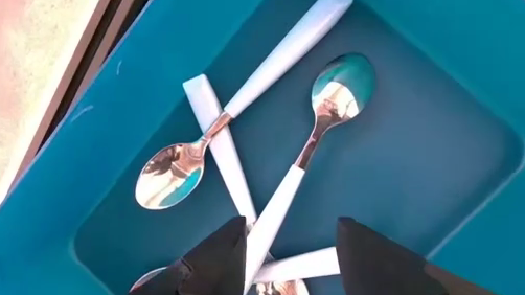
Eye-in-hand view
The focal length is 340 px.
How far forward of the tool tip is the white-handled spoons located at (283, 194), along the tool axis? 7.5 cm
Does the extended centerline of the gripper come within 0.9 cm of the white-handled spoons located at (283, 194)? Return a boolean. false
